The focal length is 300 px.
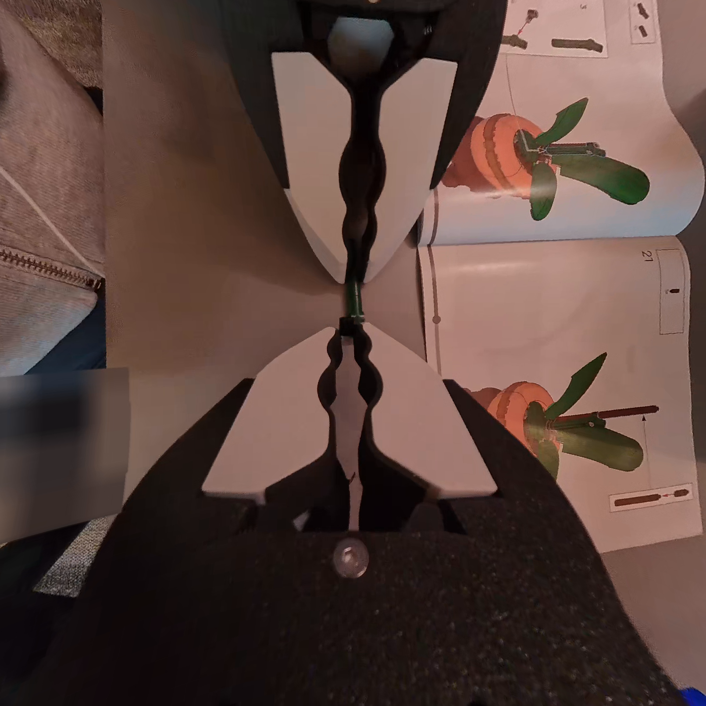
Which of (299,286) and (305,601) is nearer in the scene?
(305,601)

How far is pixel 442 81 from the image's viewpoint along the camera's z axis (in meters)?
0.106

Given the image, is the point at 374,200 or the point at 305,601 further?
the point at 374,200

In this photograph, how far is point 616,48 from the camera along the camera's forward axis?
0.633 ft

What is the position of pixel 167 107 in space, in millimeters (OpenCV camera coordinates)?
(-101, -134, 162)

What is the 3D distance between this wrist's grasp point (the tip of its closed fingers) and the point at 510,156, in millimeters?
142

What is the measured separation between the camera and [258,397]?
0.284 feet

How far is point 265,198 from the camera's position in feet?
0.548

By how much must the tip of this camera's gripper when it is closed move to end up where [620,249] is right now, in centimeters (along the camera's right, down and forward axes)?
(17.3, -5.6, 4.7)

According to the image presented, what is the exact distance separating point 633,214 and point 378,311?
0.551ft

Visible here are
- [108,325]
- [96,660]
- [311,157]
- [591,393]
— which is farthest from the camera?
[591,393]

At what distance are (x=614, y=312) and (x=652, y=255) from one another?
0.046 metres

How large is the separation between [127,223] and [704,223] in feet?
1.176

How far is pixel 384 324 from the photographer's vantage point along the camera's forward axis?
6.84 inches

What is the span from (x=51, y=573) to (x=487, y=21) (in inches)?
50.02

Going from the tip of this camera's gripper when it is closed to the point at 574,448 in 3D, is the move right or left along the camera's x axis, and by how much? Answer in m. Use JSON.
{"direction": "right", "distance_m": 0.140}

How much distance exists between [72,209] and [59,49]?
44.71 inches

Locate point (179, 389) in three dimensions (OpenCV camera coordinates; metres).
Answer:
(-0.094, 0.020, 0.160)

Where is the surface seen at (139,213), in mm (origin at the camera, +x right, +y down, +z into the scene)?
(-115, -75, 159)

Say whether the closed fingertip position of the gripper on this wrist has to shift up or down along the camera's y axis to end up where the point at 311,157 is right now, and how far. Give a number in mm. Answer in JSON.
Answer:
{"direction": "up", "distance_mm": 66}

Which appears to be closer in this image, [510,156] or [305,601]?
[305,601]

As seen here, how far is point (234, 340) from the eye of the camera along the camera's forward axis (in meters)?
0.164

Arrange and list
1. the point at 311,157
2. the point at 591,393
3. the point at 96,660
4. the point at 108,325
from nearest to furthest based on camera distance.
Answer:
the point at 96,660 < the point at 311,157 < the point at 108,325 < the point at 591,393

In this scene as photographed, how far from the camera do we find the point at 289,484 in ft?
0.213

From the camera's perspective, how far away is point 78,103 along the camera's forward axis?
0.193 meters

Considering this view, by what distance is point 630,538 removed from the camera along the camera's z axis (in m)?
0.188
